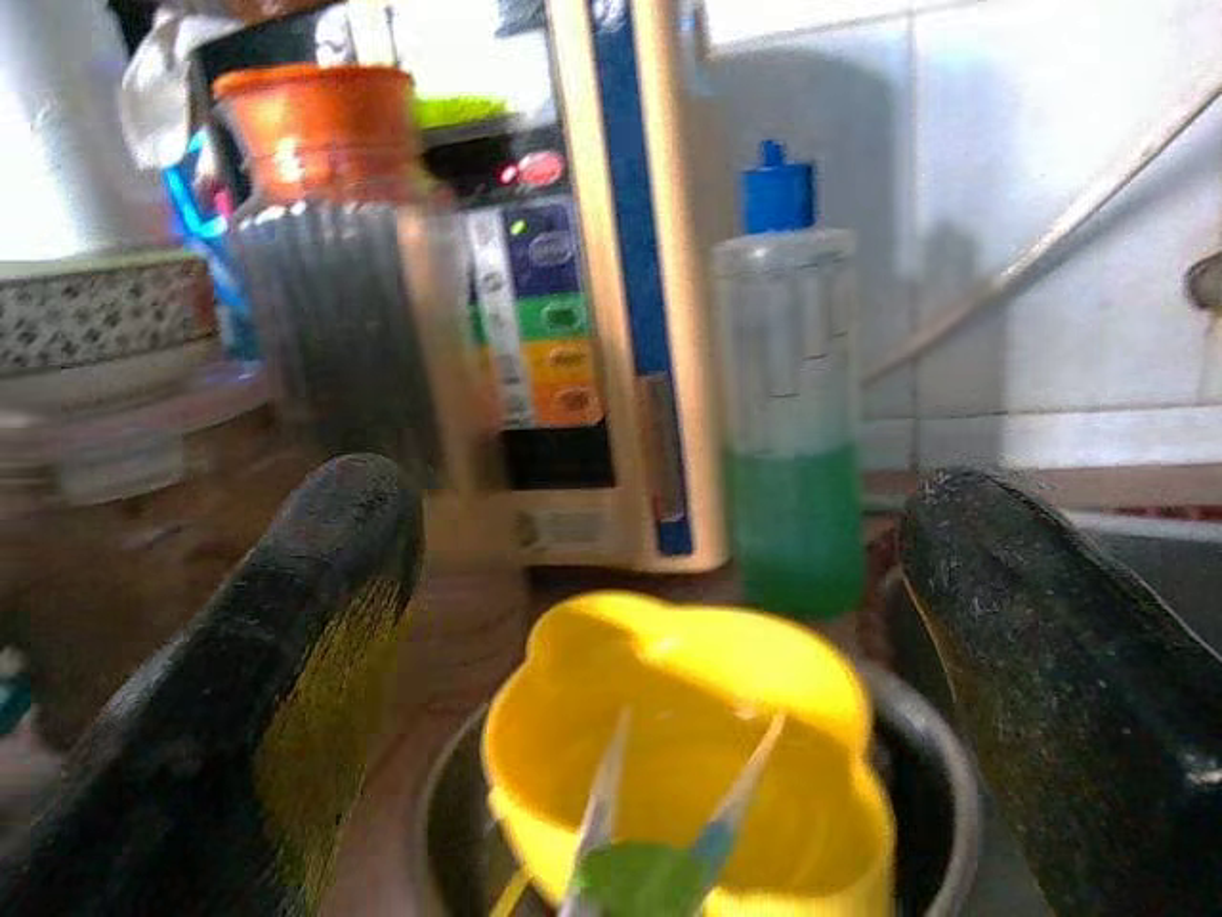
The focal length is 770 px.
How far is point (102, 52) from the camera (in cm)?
39.1
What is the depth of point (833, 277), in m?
0.31
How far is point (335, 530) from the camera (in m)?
0.08
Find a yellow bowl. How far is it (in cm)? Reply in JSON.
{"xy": [701, 677], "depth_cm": 26.1}
